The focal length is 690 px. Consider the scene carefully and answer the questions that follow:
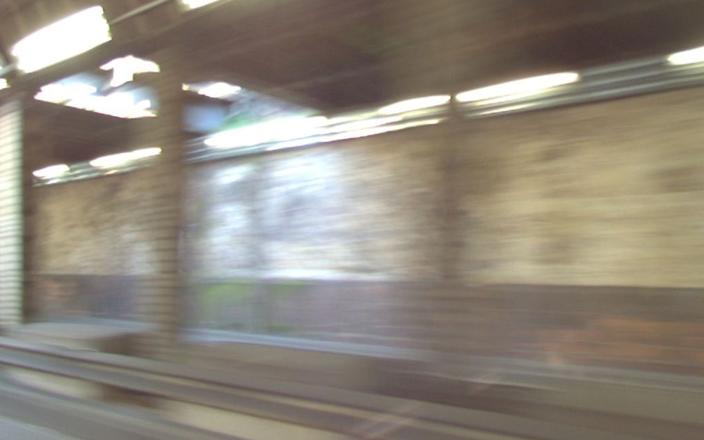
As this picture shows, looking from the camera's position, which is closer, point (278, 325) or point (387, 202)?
point (387, 202)

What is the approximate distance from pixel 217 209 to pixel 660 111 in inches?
372

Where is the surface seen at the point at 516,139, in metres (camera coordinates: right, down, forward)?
(2.63, -1.26, 11.25)

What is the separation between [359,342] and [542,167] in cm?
423

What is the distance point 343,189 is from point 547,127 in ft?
13.6

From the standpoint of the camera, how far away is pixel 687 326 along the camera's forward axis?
9472 millimetres

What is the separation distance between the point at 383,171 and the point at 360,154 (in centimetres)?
66

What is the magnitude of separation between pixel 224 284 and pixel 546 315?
24.5ft

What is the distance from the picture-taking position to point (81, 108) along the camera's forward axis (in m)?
14.4

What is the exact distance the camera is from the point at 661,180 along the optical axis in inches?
389

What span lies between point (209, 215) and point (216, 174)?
930 mm

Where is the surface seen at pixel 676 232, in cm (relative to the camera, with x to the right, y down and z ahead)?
(447, 17, 974)

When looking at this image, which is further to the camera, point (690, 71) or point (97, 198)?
point (97, 198)

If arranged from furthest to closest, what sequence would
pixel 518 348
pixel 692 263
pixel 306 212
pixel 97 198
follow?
pixel 97 198 → pixel 306 212 → pixel 518 348 → pixel 692 263

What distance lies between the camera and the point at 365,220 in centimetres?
1305

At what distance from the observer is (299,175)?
557 inches

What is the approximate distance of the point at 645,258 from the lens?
9.96m

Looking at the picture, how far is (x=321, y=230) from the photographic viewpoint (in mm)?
13749

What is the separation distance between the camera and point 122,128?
1649 cm

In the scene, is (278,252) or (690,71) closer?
(690,71)

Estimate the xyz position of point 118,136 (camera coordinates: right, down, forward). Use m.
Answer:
(-6.10, -2.11, 17.68)

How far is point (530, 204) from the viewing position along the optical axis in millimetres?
11097

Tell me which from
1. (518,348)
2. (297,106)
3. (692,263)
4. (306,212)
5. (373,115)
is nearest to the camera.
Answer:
(692,263)
